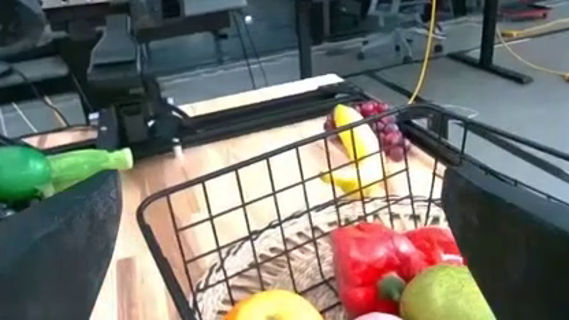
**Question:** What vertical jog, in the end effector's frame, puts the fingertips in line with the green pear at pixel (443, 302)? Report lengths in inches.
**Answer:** It's 6.0 in down in the gripper's frame.

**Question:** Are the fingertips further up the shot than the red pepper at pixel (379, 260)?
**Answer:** Yep.

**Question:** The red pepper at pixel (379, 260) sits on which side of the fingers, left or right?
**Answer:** Right, as far as I can tell.

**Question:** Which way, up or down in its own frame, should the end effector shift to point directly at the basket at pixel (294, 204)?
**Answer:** You'd move down.

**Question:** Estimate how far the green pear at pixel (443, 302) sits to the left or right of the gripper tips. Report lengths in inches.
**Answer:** Close to 4.4 in to the right.

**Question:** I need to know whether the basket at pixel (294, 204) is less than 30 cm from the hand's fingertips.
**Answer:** nope

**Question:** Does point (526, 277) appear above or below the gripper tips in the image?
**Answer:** Point (526, 277) appears below the gripper tips in the image.

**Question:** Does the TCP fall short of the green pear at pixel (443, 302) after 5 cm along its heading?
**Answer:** yep

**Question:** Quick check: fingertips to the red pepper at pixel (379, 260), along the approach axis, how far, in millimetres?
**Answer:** Roughly 171 mm ahead of the tips.

